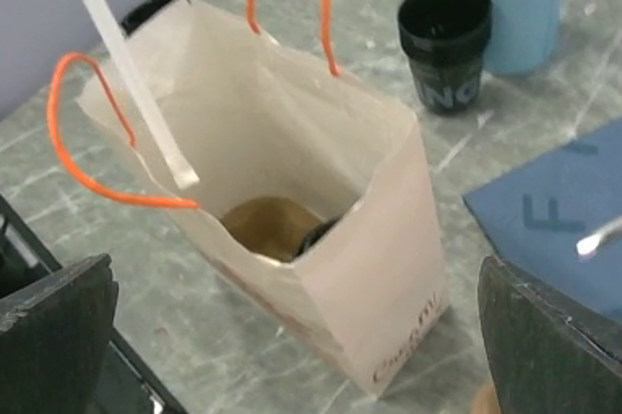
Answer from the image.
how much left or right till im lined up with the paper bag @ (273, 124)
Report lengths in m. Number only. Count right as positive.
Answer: -0.032
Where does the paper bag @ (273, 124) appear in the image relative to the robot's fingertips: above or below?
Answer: Above.
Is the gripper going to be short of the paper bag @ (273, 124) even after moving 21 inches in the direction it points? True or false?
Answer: False.
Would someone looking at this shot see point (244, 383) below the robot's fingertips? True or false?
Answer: True.
